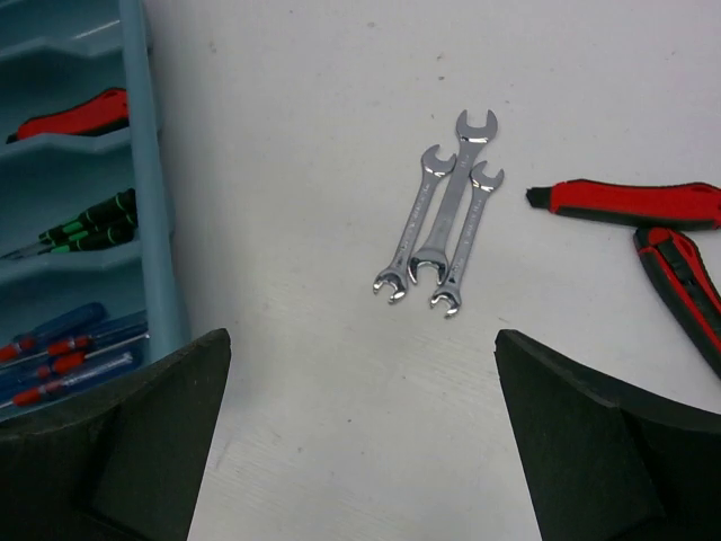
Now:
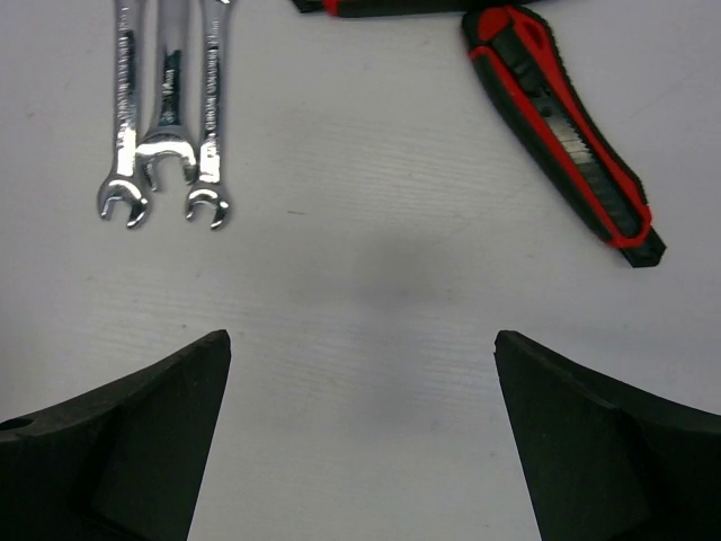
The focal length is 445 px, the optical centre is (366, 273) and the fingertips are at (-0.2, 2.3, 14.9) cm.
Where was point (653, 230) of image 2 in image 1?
out of view
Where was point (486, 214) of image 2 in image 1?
[641, 353]
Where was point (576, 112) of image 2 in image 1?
[713, 297]
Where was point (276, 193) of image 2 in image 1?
[494, 305]
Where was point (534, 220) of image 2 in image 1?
[677, 365]
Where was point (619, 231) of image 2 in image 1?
out of view
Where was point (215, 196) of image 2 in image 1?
[454, 296]
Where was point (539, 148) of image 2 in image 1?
[685, 315]
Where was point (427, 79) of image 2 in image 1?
[607, 260]
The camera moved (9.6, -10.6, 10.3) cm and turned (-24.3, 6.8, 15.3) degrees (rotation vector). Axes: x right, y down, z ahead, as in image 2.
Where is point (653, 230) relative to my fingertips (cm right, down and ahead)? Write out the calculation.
In image 1: out of view, so can't triangulate
Depth: about 22.9 cm
Right of the camera: about 15.0 cm
Down from the camera: about -2.2 cm
Offset = (right, down, depth) - fingertips = (15.0, -2.2, 22.9) - (-0.2, 2.3, 14.9) = (15.2, -4.5, 8.0) cm
Between the fingers? no
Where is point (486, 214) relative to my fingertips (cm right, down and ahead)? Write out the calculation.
In image 1: (641, 353)
Lens distortion: small
Without the rotation = (641, 353) rotated by (24.3, -6.8, -15.3) degrees = (569, 96)
Shift in y = 96 - 214 = -118 px
Pixels from centre = 96 - 273 = -177 px
Depth = (focal length * move down - pixels from centre * move ahead) / shift = (445 * (-10.6) - (-177) * 10.3) / (-118) = (-4717 - (-1823.1)) / (-118) = -2893.9 / (-118) = 24.5 cm
Right of the camera = (x - centre x) * depth / focal length = (486 - 366) * 24.5 / 445 = 6.6 cm
Down from the camera = (y - centre y) * depth / focal length = (214 - 273) * 24.5 / 445 = -3.2 cm
Offset = (right, down, depth) - fingertips = (6.6, -3.2, 24.5) - (-0.2, 2.3, 14.9) = (6.8, -5.5, 9.6) cm
Between the fingers? no
